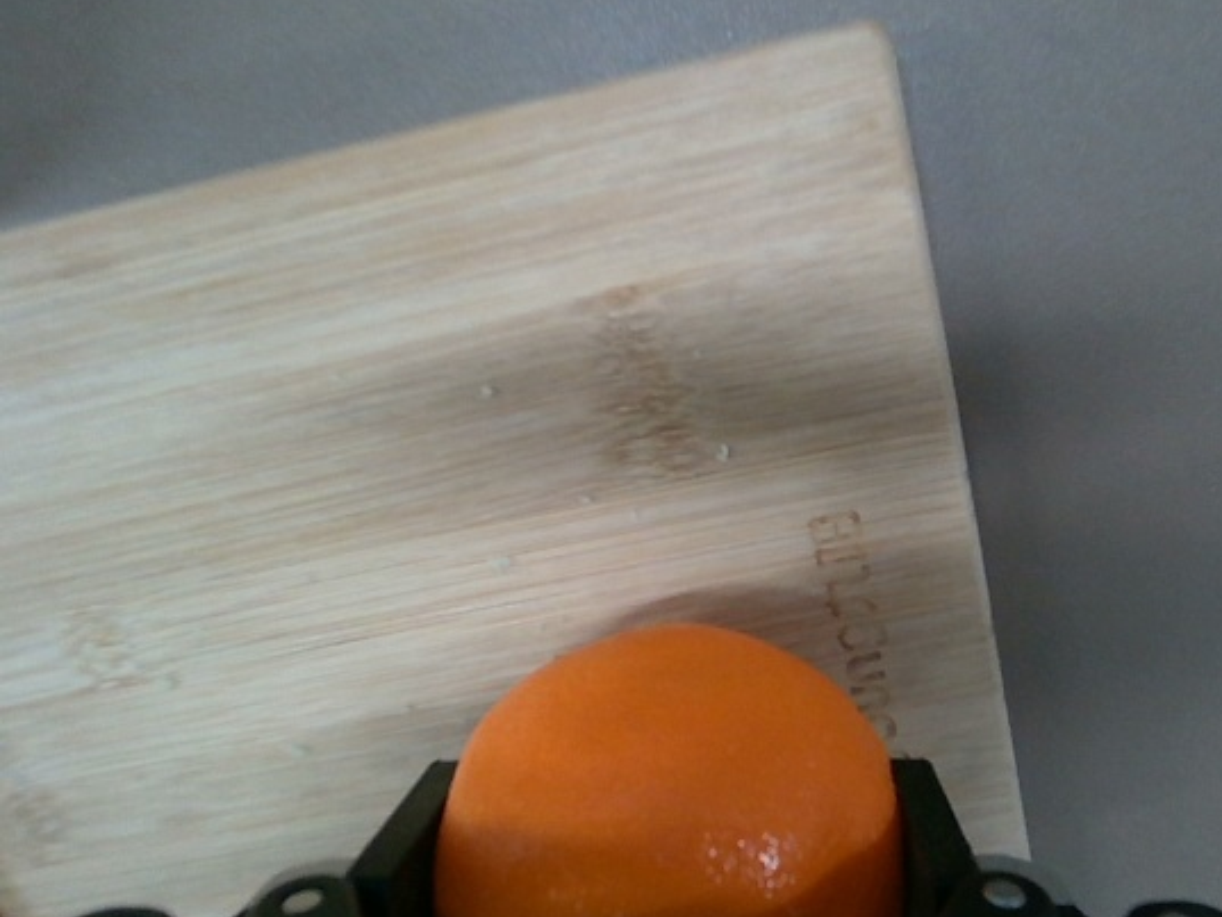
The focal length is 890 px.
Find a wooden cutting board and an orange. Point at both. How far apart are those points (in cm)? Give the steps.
Wooden cutting board: pixel (397, 417), depth ≈ 16.7 cm
Orange: pixel (670, 804), depth ≈ 11.9 cm
Difference in the image plane ≈ 7.8 cm
Depth difference = 16.7 - 11.9 = 4.8 cm
Straight-line distance = √(difference in the image plane² + depth difference²) = √(7.8² + 4.8²) = 9.2 cm
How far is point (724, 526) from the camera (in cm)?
17.1
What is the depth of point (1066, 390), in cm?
17.6
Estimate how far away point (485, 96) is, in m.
0.17
